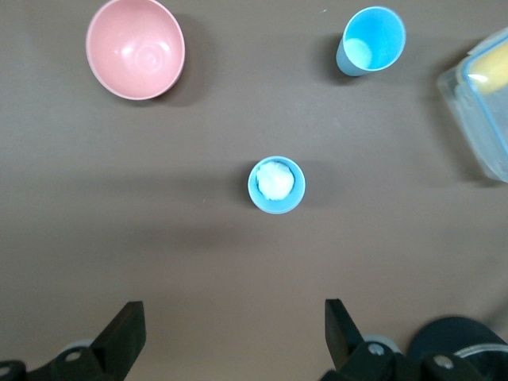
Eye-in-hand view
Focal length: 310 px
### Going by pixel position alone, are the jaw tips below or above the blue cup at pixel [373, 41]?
below

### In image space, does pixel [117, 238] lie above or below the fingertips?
above

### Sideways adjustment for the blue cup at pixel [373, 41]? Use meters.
right: 0.180

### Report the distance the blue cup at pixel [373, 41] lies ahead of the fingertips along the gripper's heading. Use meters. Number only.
0.295

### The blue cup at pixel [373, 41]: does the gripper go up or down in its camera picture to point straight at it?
up

